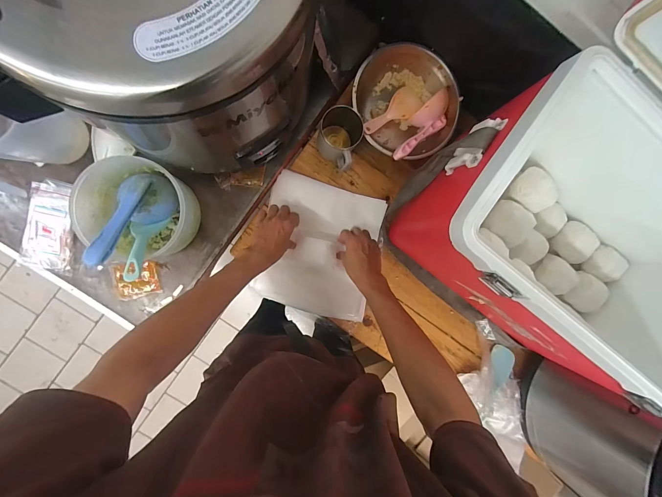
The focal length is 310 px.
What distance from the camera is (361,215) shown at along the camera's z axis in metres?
0.695

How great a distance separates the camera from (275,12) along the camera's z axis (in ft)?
0.946

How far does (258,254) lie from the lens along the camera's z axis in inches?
22.04

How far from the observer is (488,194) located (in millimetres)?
378

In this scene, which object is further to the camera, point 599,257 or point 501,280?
point 599,257

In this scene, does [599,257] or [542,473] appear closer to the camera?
[599,257]

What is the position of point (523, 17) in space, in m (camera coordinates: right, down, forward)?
(0.347, -0.415, 0.556)

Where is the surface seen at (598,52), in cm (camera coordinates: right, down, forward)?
(33.1, -24.3, 38.4)

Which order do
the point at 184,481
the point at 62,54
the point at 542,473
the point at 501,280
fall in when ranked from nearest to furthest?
the point at 184,481 < the point at 501,280 < the point at 62,54 < the point at 542,473

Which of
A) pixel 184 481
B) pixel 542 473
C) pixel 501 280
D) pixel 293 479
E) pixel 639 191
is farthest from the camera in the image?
pixel 542 473

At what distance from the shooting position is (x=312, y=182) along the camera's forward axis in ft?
2.251

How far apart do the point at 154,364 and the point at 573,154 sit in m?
0.916

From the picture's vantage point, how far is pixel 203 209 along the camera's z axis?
0.613m

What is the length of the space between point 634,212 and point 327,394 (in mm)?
670

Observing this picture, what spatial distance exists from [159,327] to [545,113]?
56.0 cm

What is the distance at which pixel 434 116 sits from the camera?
637mm

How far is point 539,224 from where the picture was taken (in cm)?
63.7

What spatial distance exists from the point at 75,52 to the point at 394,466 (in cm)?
68.8

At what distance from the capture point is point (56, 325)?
1.333 m

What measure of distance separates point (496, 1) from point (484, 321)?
665 mm

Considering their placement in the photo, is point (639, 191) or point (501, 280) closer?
point (501, 280)

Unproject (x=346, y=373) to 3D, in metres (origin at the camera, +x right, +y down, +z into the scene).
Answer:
(0.025, 0.194, 0.478)

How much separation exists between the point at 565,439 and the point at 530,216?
0.467 meters
